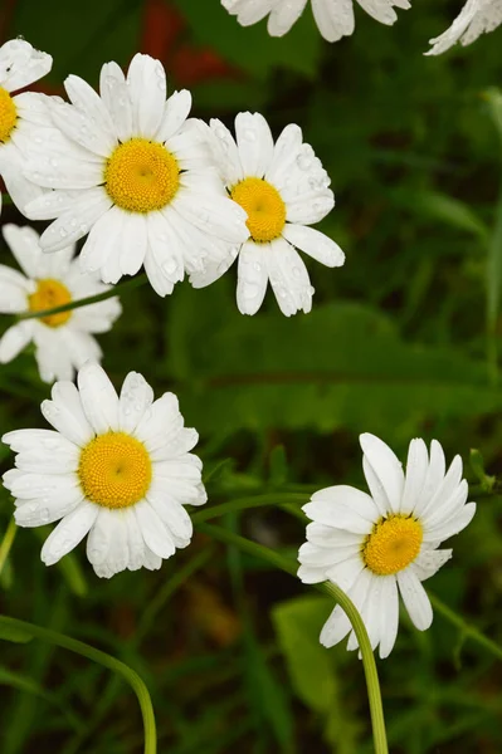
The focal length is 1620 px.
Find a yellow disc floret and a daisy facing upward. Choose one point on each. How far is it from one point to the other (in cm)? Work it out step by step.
Yellow disc floret: at (115, 470), depth ≈ 34.3 cm
Daisy facing upward: at (130, 180), depth ≈ 33.5 cm
Offset across the image ≈ 6.1 cm
Depth offset = 34.3 − 33.5 = 0.8 cm
Total distance = √(offset across the image² + depth offset²) = √(6.1² + 0.8²) = 6.2 cm
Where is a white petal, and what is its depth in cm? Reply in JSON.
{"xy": [146, 93], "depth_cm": 33.4}
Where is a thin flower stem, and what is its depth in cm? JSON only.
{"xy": [88, 299], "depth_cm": 36.1}
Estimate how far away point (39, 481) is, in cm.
33.2
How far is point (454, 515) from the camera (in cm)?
35.2
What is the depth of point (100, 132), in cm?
33.4
